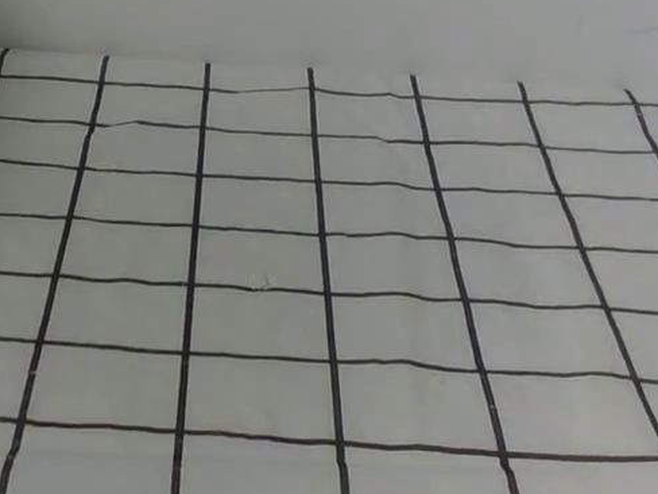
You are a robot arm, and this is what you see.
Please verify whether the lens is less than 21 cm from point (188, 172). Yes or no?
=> No.
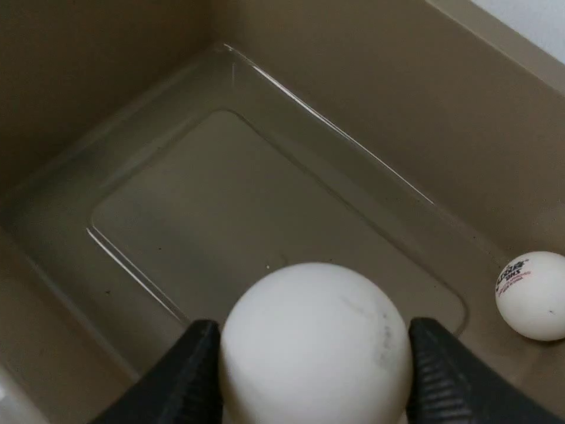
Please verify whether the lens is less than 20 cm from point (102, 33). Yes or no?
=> No.
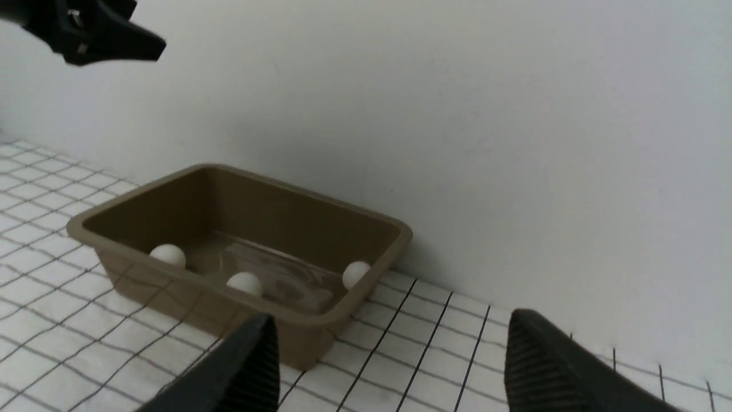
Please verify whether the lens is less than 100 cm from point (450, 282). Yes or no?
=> Yes.
